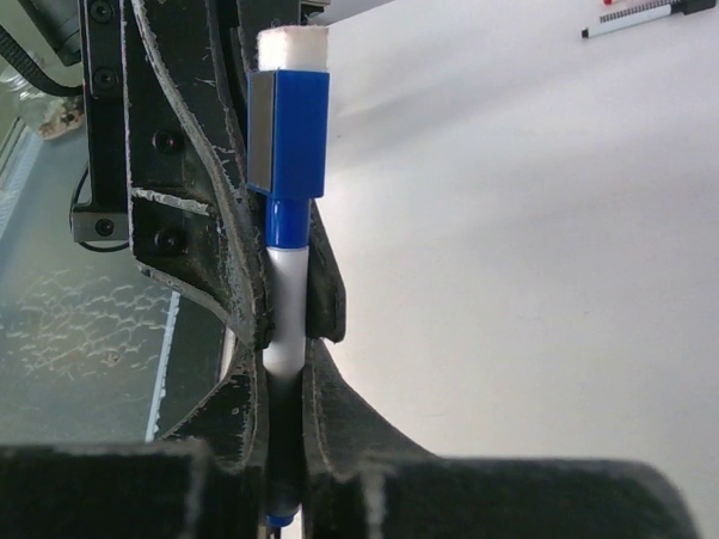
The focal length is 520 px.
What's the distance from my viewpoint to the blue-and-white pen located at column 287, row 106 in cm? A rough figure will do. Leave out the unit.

9

